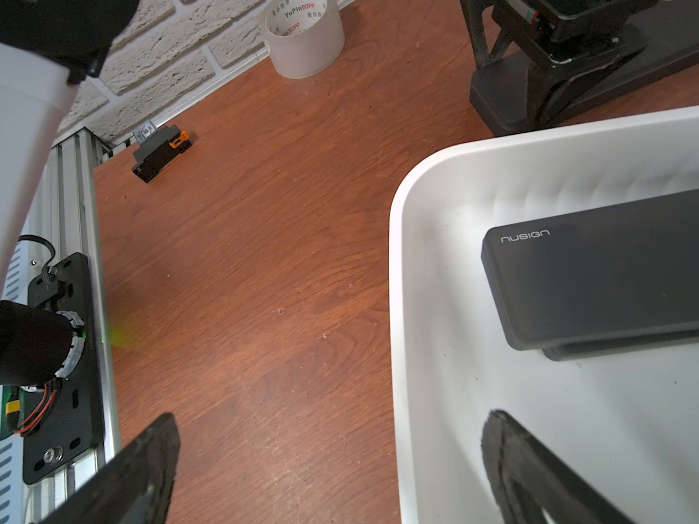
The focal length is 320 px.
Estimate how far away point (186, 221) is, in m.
0.35
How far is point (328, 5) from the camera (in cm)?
36.5
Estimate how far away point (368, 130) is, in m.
0.33
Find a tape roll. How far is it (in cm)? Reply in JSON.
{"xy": [300, 40], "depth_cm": 36.2}
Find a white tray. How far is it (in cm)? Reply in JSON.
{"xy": [676, 427], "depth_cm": 17.9}
